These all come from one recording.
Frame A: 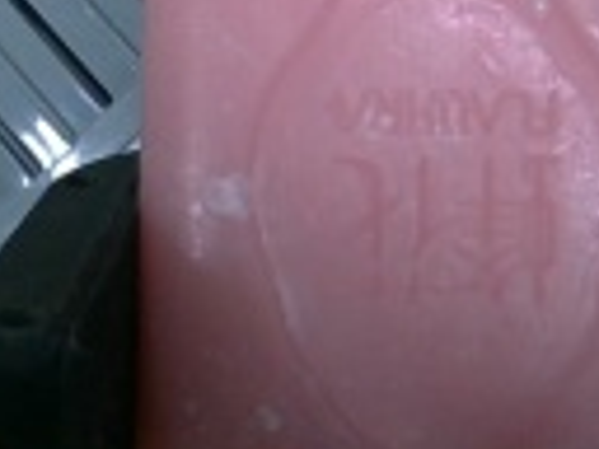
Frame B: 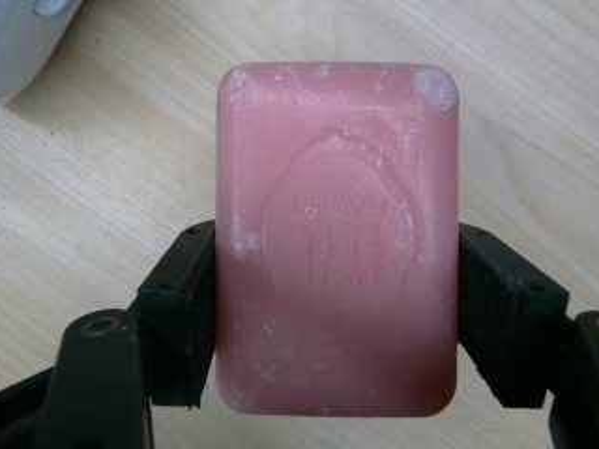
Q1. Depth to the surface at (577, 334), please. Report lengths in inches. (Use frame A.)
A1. Its depth is about 3.3 inches.

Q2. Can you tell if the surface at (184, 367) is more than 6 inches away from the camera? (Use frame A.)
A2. no

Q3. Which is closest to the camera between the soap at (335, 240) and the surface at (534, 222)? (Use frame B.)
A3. It's the soap at (335, 240).

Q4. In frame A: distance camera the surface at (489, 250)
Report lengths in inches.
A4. It's about 3.3 inches away.

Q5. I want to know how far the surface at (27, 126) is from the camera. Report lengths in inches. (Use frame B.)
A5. It's about 6.7 inches away.

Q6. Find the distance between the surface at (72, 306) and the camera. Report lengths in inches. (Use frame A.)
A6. The camera is 2.9 inches from the surface at (72, 306).

